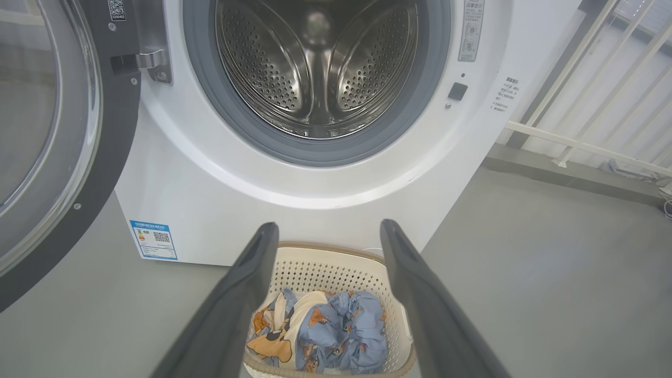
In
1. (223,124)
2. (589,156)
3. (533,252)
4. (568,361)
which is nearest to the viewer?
(223,124)

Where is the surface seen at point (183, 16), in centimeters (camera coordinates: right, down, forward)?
(-16.7, -18.4, 28.0)

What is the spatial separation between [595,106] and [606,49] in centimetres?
26.9

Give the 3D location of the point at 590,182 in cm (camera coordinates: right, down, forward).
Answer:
(129.1, 0.0, 126.5)

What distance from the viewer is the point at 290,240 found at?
1.675 ft

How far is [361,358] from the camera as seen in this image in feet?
1.370

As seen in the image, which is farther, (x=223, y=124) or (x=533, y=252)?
(x=533, y=252)

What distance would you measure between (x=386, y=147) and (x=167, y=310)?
0.493 meters

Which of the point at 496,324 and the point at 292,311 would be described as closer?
the point at 292,311

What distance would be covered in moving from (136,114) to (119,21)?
95mm

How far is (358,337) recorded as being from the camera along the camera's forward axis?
0.430 metres

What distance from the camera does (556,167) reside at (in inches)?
52.73

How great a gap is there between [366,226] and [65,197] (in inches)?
16.56

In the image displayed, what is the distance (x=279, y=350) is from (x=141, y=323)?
0.829ft

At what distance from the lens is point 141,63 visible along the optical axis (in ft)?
0.909

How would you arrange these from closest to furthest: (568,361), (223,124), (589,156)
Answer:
1. (223,124)
2. (568,361)
3. (589,156)

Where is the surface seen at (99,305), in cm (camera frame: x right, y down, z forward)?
(-42.3, 22.1, 45.0)

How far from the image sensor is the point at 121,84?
26.2 cm

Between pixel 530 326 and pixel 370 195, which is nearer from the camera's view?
pixel 370 195

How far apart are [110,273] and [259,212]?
13.18 inches

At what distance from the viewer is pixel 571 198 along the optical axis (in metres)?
1.257

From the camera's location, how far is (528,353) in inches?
22.32

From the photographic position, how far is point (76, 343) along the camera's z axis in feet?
1.306
